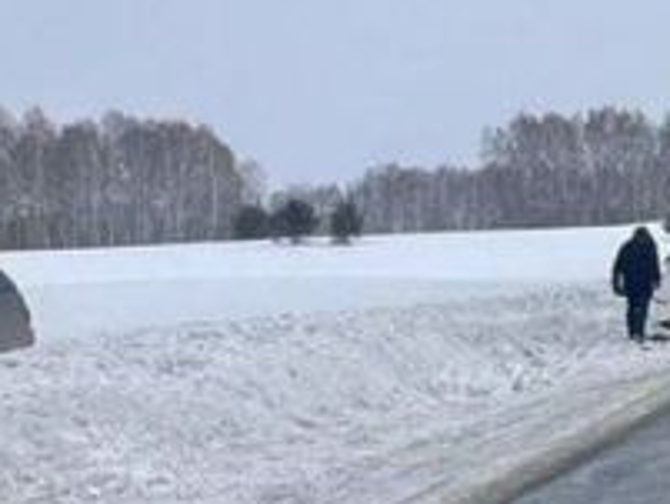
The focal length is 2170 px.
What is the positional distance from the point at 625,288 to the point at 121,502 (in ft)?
62.1

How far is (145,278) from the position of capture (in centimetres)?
6223

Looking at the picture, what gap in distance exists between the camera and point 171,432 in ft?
52.0

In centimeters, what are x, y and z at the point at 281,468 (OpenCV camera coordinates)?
(-37, 150, 1492)

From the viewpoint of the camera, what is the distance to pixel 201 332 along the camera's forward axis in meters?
24.9

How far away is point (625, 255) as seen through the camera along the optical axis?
3090cm

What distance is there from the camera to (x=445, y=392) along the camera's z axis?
2263 cm

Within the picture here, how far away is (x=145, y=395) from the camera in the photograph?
54.5 feet

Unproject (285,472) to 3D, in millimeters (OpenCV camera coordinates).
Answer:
(-340, 1498, 14714)

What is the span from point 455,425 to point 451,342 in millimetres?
9493

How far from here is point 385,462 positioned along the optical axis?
51.2 ft

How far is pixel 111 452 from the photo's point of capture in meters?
14.6

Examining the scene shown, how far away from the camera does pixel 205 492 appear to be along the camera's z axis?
1345cm

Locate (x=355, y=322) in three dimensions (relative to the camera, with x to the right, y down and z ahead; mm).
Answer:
(256, 910, 28141)
